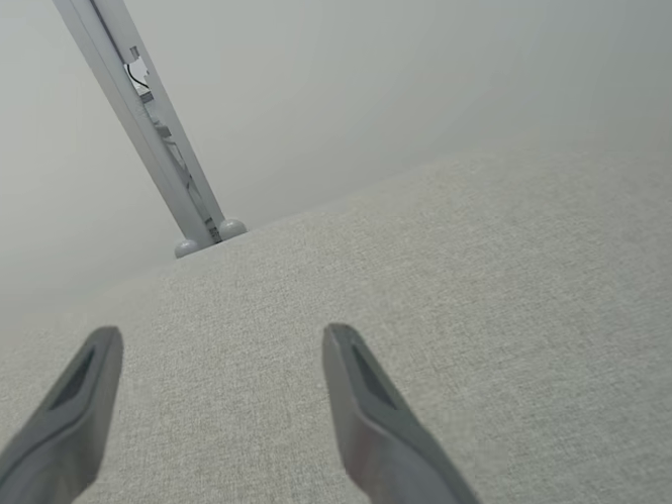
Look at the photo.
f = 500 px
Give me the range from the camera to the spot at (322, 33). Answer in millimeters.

The camera is 626mm from the spot at (322, 33).

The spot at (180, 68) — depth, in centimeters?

That's 60.5cm.

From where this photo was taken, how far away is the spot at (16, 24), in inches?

Depth: 20.8in.

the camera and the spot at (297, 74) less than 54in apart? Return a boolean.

true

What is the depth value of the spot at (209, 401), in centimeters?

Approximately 25.5cm.

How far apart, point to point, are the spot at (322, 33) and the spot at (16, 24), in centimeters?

My estimate is 35.8cm.

